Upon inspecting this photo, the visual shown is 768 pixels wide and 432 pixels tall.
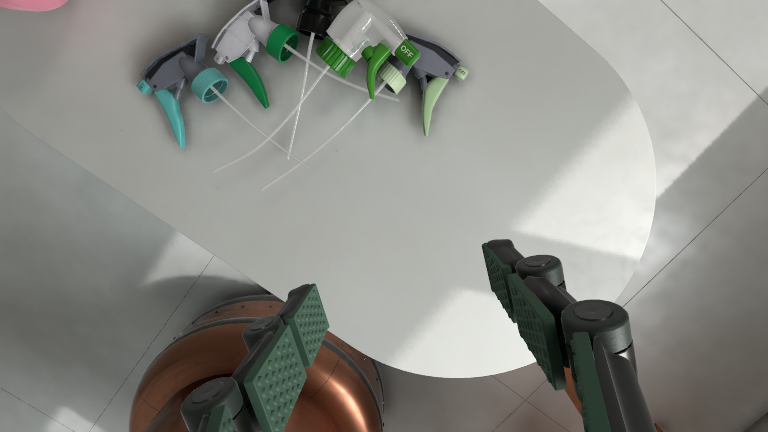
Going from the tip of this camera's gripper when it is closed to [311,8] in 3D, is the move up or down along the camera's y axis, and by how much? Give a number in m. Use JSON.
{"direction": "up", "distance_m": 0.221}

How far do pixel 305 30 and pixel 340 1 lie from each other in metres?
0.040

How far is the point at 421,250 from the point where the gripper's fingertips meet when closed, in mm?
252

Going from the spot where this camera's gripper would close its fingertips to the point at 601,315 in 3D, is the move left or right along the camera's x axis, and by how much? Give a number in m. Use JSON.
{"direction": "right", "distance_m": 0.047}

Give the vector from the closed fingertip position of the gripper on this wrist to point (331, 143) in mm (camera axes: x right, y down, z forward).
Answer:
(-62, -113, 225)

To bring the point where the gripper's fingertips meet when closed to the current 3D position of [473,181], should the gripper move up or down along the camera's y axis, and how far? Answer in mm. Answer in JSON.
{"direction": "up", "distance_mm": 74}

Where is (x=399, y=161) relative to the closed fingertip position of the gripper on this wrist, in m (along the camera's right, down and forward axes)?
(0.008, -0.095, 0.227)

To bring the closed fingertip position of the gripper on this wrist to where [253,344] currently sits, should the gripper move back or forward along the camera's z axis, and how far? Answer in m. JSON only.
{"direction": "back", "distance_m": 0.022}

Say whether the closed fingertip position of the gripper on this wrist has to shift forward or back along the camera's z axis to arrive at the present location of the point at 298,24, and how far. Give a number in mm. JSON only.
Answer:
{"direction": "forward", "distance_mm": 175}

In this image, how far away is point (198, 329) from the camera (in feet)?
2.417

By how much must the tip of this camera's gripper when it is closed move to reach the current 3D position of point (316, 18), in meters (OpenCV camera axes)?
(-0.068, -0.213, 0.168)

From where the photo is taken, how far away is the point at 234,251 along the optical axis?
16.60 inches

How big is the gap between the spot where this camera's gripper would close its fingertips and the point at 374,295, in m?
0.270

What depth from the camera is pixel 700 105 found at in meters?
0.750

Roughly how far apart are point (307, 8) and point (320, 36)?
0.100ft

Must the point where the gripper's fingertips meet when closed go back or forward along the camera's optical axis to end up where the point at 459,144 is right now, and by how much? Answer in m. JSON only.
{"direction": "forward", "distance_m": 0.222}

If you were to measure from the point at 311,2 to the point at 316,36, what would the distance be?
0.107 ft

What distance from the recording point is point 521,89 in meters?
0.373

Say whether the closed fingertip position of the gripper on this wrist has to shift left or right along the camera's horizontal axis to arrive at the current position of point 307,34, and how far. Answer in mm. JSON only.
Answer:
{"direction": "left", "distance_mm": 81}

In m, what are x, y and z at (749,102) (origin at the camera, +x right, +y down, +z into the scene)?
(0.722, -0.224, 0.747)
